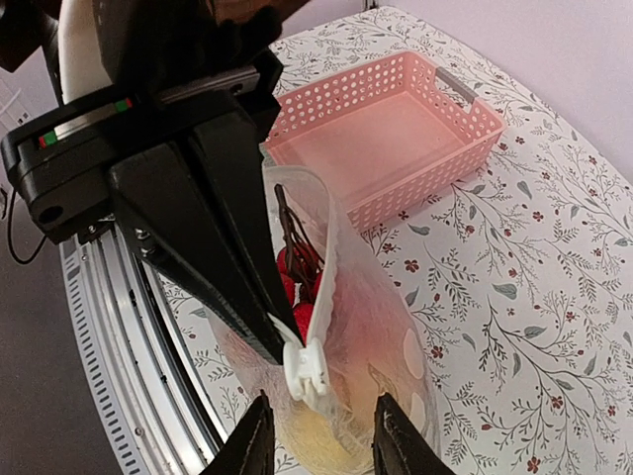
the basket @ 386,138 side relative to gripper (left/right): right
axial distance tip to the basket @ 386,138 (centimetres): 43
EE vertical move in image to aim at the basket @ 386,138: up
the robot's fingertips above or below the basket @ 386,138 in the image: below
